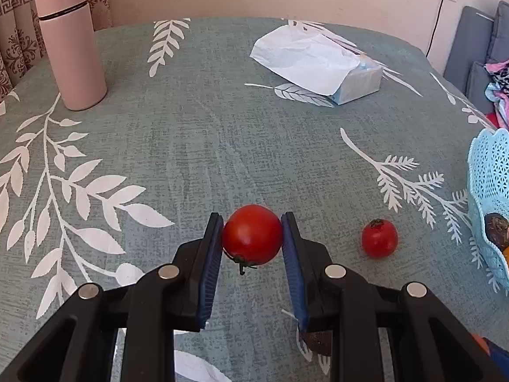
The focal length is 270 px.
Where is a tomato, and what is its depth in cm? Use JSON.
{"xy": [253, 235], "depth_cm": 11.4}
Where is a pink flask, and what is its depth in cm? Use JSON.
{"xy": [62, 3], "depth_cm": 20.0}
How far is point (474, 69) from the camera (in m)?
1.018
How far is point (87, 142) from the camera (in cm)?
24.2
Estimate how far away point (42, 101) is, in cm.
29.4
